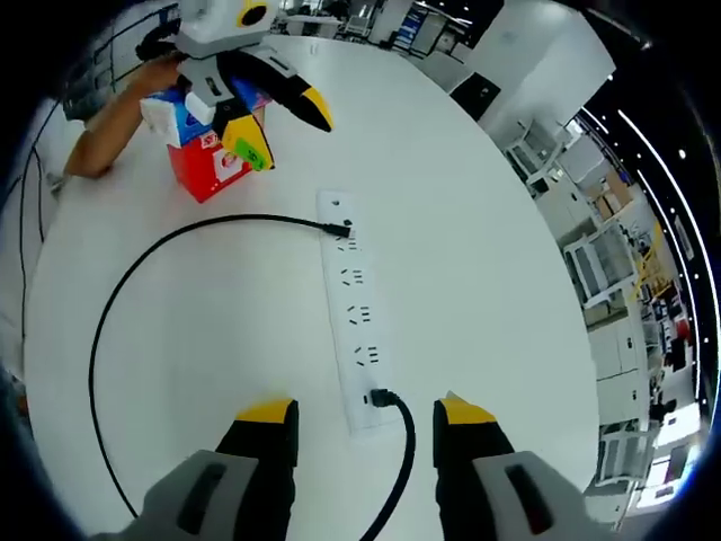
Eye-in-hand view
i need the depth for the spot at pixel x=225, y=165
22.6 cm

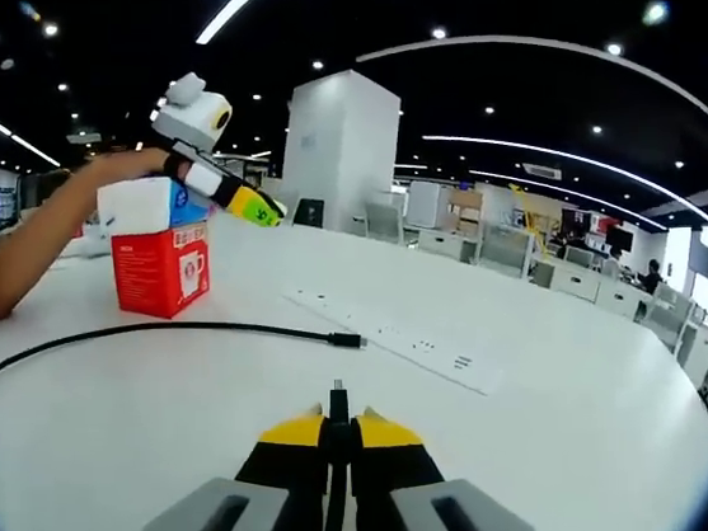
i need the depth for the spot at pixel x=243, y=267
45.1 cm

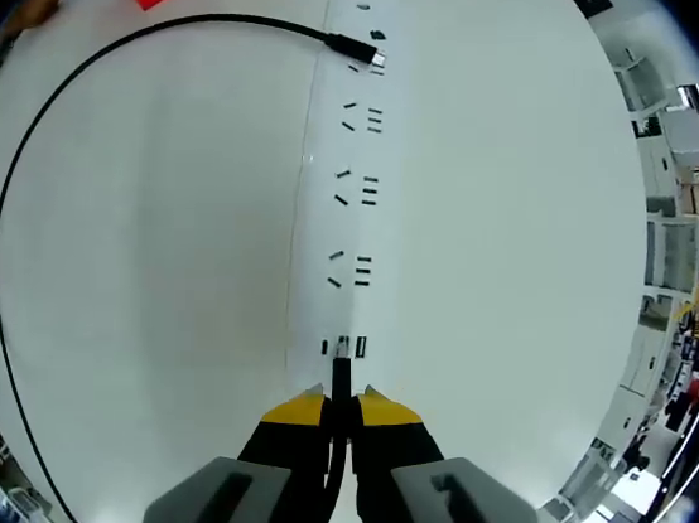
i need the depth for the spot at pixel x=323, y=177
13.2 cm

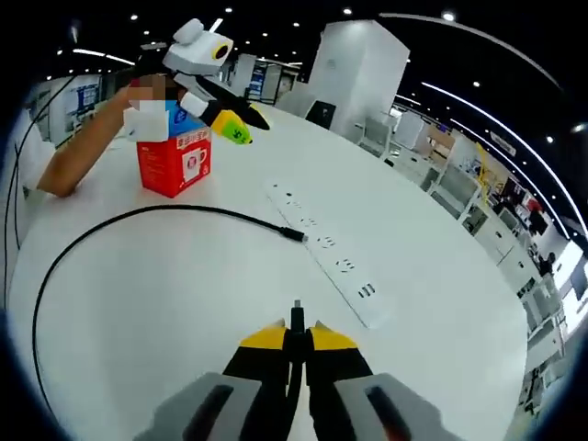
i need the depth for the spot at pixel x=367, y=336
17.2 cm

